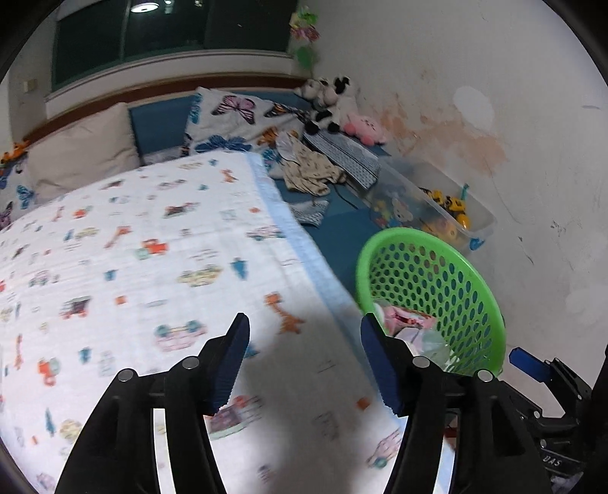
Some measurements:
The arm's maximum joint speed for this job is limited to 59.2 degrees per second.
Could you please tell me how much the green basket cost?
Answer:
I can't tell from the photo.
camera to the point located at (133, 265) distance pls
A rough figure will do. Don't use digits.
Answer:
Two hundred thirty-one millimetres
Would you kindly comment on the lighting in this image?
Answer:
The lighting is uneven, with a bright bed surface and a dimmer area in the background.
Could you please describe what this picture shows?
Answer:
A robot's black gripper is in front of a bed with a white, animal- and vehicle-patterned sheet, with a green basket, a clear bin, pillows and soft toys nearby.
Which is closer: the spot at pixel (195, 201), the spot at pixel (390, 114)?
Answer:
The spot at pixel (195, 201)
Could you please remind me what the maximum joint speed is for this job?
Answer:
The maximum joint speed is 59.2 degrees per second.
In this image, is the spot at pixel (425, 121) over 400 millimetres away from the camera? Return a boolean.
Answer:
True
